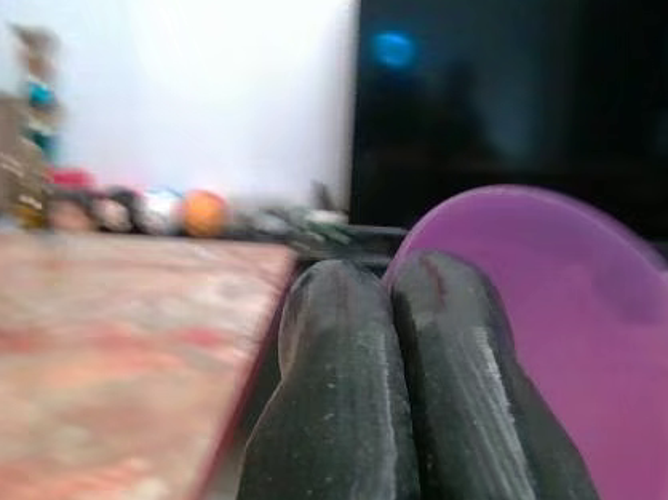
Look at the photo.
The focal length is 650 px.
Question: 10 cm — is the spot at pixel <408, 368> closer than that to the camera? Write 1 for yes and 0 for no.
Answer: 1

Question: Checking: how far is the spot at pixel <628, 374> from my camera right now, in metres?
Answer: Roughly 0.133 m.

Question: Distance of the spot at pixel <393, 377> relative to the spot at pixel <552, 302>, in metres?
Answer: Roughly 0.082 m.

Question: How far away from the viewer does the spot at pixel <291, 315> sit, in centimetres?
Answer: Roughly 9.0 cm.

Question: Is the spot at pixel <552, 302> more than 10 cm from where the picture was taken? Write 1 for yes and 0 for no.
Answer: 1

